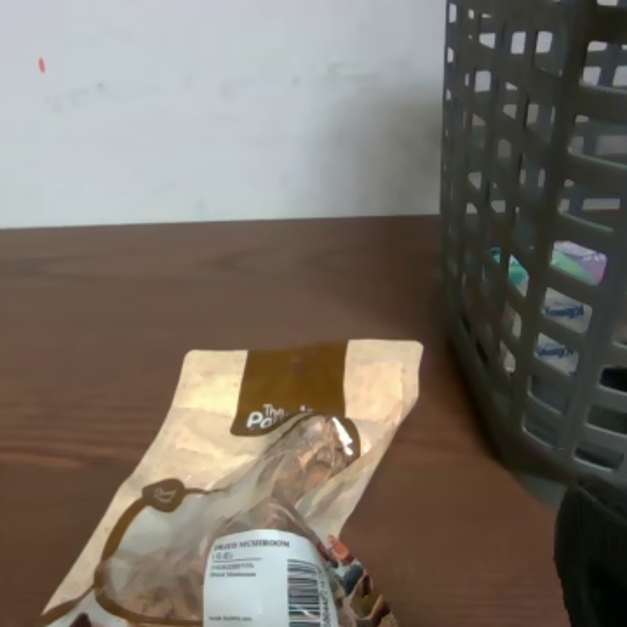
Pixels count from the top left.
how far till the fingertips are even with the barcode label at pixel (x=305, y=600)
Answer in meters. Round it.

0.07 meters

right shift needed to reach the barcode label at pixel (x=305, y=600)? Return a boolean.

True

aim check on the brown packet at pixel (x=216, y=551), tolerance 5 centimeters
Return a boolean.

False

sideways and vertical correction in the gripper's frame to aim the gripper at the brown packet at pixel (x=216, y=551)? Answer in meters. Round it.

Left: 0.01 meters / down: 0.11 meters

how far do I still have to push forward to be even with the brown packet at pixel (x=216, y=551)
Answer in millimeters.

88 millimeters

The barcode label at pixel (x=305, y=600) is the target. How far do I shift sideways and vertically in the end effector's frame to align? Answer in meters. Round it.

Right: 0.03 meters / down: 0.11 meters

